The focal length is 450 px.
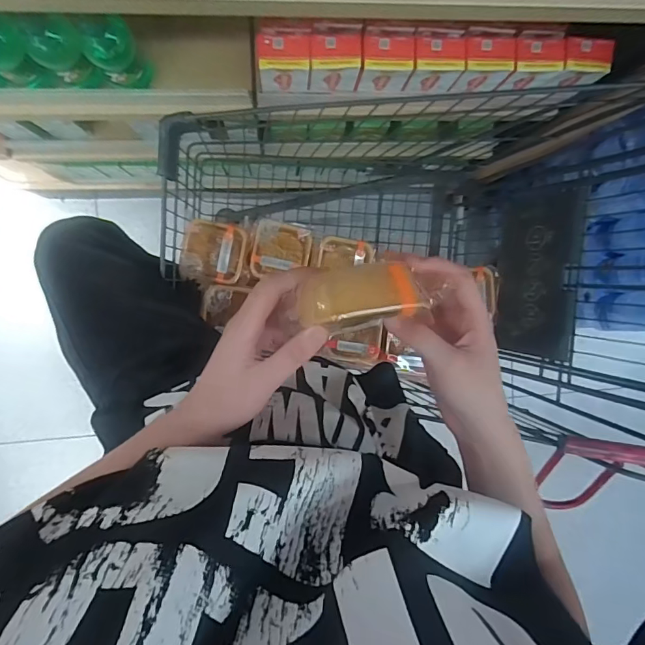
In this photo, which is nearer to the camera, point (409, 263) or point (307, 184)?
point (409, 263)

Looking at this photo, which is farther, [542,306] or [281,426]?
[542,306]

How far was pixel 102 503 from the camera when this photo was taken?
8.93 inches

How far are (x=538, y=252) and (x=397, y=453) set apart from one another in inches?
18.84

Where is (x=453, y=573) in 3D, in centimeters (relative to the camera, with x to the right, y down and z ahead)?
(7.4, 14.2, 25.6)

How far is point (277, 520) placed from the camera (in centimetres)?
24.6

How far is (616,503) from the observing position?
1650 millimetres

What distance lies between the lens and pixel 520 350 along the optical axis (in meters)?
0.756

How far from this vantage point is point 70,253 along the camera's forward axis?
0.575 m

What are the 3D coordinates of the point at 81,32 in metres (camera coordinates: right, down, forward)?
(-0.274, -0.331, 0.516)

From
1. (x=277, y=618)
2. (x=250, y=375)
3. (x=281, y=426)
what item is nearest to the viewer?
(x=277, y=618)

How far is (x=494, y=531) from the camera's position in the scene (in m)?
0.275

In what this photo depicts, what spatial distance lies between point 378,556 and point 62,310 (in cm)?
51.6

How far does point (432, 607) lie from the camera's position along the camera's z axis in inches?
8.17

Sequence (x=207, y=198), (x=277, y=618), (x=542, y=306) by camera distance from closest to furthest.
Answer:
(x=277, y=618)
(x=542, y=306)
(x=207, y=198)

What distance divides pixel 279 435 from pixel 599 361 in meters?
0.504

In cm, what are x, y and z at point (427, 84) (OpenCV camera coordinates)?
(14.5, -32.8, 62.3)

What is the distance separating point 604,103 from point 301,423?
1.924 feet

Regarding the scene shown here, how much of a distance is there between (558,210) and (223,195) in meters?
0.580

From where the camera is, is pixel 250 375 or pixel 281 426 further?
pixel 281 426

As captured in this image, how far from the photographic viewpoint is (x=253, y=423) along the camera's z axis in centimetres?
37.0

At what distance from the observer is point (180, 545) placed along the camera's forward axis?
0.201m

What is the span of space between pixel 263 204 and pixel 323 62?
1.170 ft
